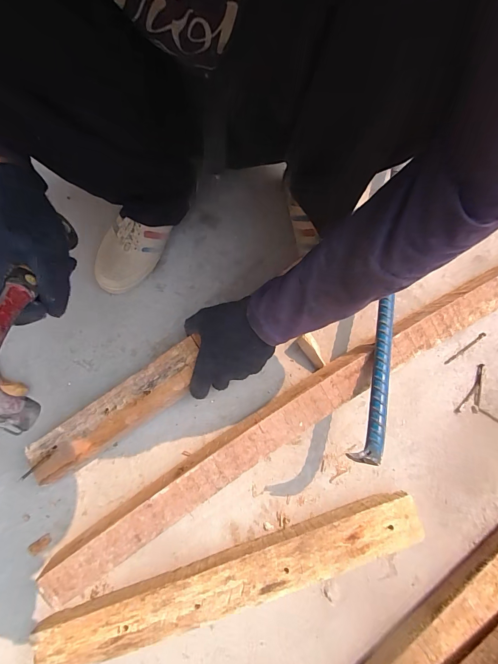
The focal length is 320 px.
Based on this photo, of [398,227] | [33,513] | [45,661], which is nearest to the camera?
[398,227]

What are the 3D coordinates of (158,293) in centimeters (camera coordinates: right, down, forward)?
(-14.6, -6.2, 52.2)

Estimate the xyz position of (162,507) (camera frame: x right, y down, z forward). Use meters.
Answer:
(-0.101, 0.205, 0.372)

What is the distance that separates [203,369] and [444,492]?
0.365m

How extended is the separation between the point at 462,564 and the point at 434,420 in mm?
177

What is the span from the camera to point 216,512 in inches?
16.72

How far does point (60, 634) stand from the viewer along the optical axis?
1.143 ft

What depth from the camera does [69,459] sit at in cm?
40.1

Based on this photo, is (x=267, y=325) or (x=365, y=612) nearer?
(x=267, y=325)

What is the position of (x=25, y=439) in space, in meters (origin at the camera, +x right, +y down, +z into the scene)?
(-0.307, 0.148, 0.437)

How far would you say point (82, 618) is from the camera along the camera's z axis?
35.4 centimetres

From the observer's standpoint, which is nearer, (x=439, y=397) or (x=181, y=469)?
(x=181, y=469)

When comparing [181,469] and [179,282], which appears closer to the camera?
[181,469]

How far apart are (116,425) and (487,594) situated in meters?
0.487

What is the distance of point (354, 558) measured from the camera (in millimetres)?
372

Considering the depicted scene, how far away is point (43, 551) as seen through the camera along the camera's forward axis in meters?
0.408

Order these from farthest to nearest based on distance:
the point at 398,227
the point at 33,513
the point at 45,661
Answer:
the point at 33,513, the point at 45,661, the point at 398,227

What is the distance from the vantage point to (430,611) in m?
0.373

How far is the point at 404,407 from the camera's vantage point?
0.468 metres

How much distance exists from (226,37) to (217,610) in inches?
20.35

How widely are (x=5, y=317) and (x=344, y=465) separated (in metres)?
0.422

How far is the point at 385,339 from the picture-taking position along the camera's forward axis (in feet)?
1.351

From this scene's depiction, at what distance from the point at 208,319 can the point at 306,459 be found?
0.776 feet
